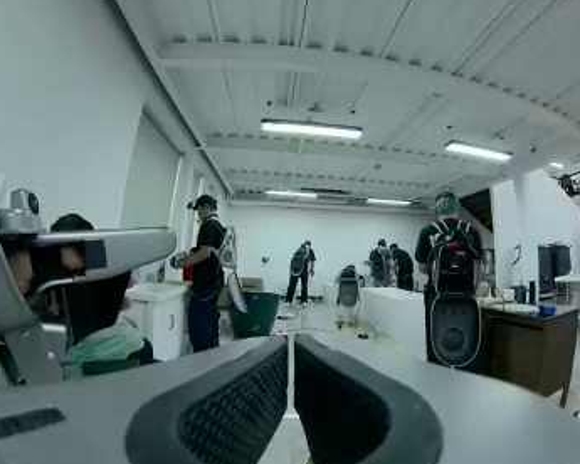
What distance separates the spot at <241, 320> from the camera?
A: 3.34 m B: 1.69 m
A

Estimate depth: the spot at <421, 328>.
A: 0.85 m B: 3.39 m C: 1.70 m
B

distance camera the spot at <310, 26>
A: 0.74 m B: 1.65 m C: 1.11 m D: 2.48 m
B

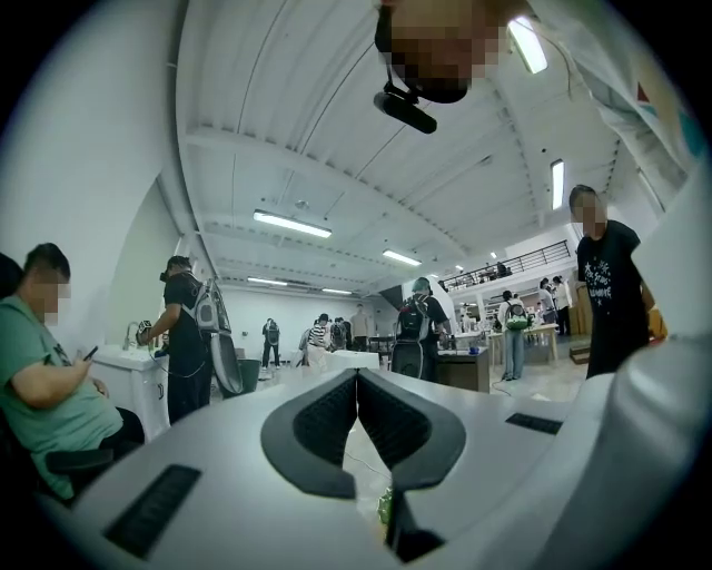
What distance separates the spot at <484, 350> from the camera?
A: 2.76 m B: 0.71 m C: 1.40 m D: 0.36 m
C

Estimate depth: the spot at <366, 245>.
A: 3.69 m B: 7.27 m C: 5.18 m D: 2.63 m
A

distance camera the spot at <495, 215>
A: 4.81 m B: 0.70 m C: 2.53 m D: 1.33 m
C

